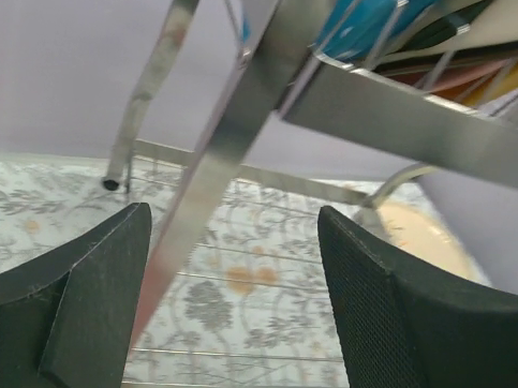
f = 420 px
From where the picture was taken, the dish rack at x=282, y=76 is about 15.3 cm away.
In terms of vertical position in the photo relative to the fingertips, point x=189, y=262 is further down.
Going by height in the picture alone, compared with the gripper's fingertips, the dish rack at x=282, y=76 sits higher.
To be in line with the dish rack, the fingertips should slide 1.8 cm right.
